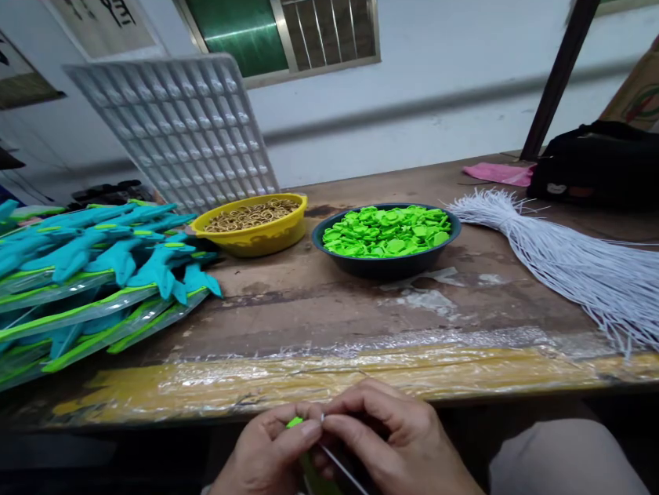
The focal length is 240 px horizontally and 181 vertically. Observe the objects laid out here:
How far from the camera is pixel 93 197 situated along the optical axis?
200.1cm

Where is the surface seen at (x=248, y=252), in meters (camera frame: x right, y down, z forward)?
(-0.208, 0.020, 0.629)

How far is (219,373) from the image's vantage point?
1.115 ft

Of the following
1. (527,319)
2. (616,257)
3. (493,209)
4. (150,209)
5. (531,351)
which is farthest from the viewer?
(150,209)

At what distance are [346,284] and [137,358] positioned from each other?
0.396 meters

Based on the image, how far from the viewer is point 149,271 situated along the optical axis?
47.0cm

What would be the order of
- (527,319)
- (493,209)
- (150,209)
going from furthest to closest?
(150,209)
(493,209)
(527,319)

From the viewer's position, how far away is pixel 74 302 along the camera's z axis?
47.2cm

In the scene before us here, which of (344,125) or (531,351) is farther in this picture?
(344,125)

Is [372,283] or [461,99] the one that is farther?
[461,99]

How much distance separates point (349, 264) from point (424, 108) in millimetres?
2183

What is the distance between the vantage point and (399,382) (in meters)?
0.281

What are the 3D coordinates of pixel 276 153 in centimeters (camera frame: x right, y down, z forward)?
(-43.4, -100.0, 205.0)

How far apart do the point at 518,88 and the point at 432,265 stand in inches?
102.27

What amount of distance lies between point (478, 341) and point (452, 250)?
26.5cm

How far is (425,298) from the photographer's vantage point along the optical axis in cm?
40.4

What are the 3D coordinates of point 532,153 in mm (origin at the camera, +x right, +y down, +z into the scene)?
(791, -484, 969)

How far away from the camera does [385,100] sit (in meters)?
1.893

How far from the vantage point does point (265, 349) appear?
36.5 centimetres

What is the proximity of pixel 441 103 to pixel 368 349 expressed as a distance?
97.53 inches

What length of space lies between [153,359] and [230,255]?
0.357 m

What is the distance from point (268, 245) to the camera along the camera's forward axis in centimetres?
60.8

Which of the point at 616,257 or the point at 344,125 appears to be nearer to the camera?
the point at 616,257
